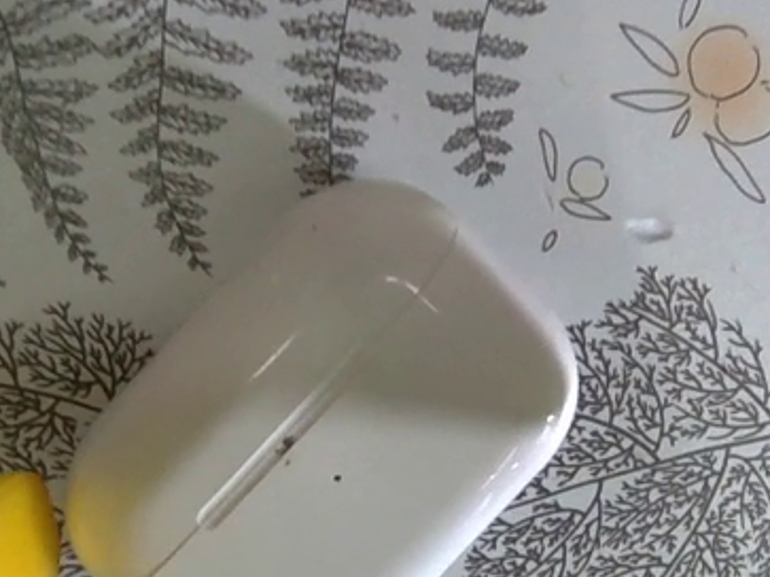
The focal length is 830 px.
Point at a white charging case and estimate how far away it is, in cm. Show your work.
Pixel: (329, 427)
Edges: (189, 320), (453, 561)
Apparent size = √((453 - 189)² + (561 - 320)²) = 357 px
Real size ≈ 4.3 cm
Distance from the camera = focal length × real size / apparent size = 830 × 4.3 / 357 = 10.0 cm
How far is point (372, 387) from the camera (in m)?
0.094
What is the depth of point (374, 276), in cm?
9.6
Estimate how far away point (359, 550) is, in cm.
9.7
